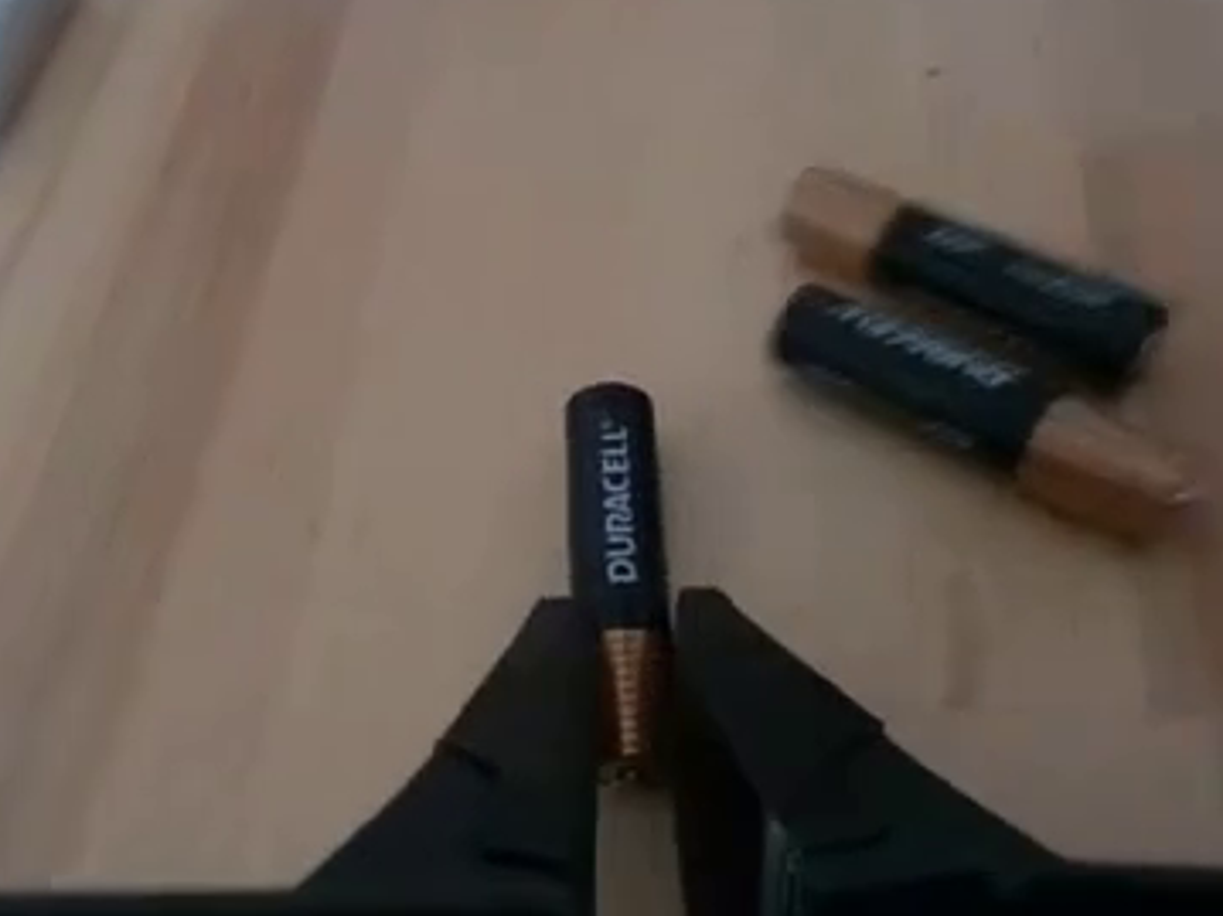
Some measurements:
From the image, estimate how long the small copper-coloured battery near (976,403) really is. 4.2 centimetres
I want to know how far the black-and-copper battery near (618,553) is from the camera. 10.8 centimetres
